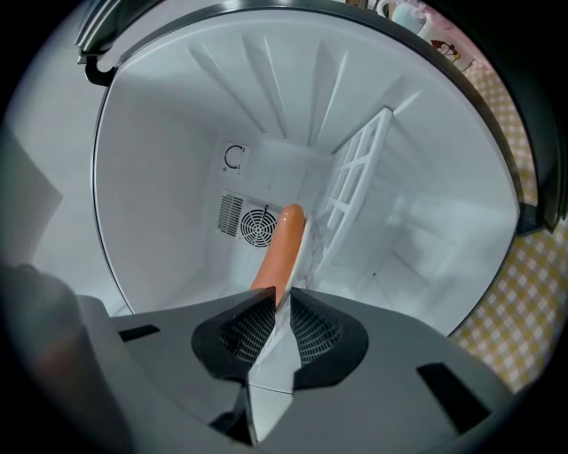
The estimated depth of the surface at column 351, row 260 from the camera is 27 cm.
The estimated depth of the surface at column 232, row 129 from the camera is 20 cm.
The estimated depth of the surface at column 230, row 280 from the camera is 32 cm.
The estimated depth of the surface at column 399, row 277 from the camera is 17 cm.
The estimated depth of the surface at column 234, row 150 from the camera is 23 cm.
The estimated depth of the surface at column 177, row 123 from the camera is 13 cm.
